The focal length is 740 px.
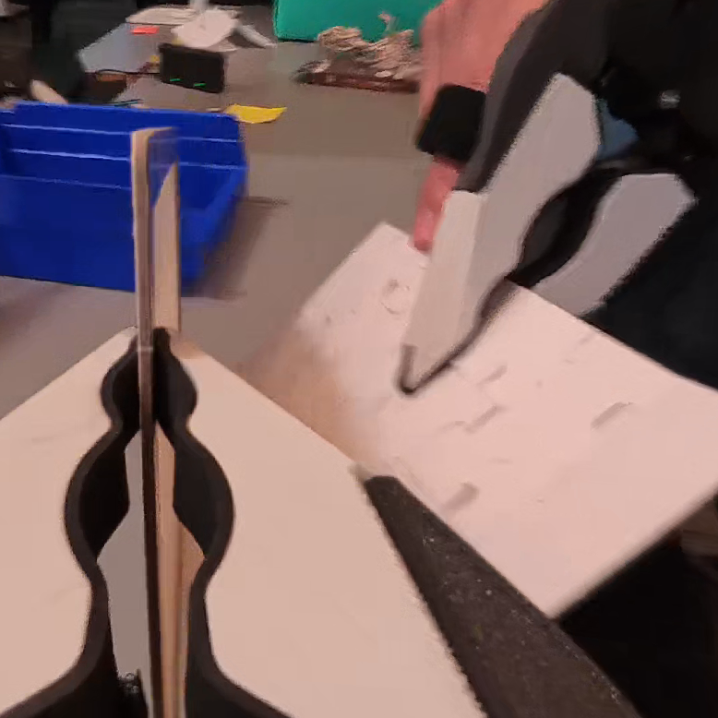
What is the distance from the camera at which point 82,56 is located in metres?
1.370

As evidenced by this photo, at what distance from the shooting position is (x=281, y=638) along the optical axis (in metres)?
0.073

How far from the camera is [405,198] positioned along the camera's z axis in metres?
0.876

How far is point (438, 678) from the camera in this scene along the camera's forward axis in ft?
0.240

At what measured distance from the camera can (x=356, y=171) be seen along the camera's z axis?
940 millimetres

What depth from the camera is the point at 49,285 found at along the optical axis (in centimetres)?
63.7

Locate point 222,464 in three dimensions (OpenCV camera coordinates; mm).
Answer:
(-19, 14, 97)

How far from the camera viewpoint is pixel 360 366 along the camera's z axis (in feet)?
0.945

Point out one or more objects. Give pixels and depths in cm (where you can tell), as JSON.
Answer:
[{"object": "blue bin", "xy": [43, 192], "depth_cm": 58.6}, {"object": "narrow board", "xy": [156, 231]}]

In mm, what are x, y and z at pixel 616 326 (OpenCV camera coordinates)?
(121, -14, 433)

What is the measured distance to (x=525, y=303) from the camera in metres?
0.252
